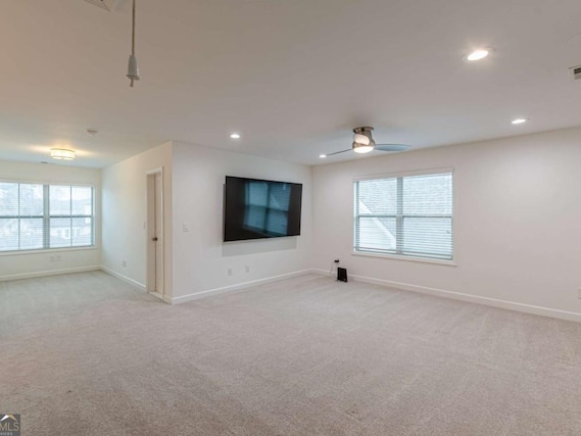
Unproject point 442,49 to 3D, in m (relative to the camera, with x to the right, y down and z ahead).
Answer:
(1.04, -1.16, 2.11)

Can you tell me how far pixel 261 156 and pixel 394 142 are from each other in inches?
95.3

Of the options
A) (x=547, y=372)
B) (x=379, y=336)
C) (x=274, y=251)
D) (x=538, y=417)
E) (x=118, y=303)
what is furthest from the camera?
(x=274, y=251)

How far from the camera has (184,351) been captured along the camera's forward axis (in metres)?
3.04

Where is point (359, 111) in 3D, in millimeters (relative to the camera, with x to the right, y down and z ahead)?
(759, -1166, 3343)

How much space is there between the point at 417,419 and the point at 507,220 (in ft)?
11.8

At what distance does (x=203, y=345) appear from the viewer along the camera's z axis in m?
3.19

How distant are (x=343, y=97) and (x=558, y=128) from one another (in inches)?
125

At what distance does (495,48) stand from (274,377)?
300cm

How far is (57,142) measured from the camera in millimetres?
4586

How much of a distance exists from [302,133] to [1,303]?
17.3 ft

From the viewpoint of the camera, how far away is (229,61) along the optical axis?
223 centimetres

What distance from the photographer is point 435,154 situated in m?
5.17

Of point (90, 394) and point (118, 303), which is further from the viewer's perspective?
point (118, 303)

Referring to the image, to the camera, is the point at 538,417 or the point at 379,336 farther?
the point at 379,336

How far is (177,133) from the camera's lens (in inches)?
164

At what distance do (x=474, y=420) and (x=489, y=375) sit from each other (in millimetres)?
743

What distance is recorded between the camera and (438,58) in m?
2.23

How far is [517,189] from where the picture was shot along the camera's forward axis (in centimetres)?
442

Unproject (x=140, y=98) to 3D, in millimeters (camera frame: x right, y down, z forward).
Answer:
(-1468, -1165, 2905)

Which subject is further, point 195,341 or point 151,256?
point 151,256

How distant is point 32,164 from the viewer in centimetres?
638

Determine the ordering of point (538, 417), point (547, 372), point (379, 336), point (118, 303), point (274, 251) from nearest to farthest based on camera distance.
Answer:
point (538, 417) < point (547, 372) < point (379, 336) < point (118, 303) < point (274, 251)
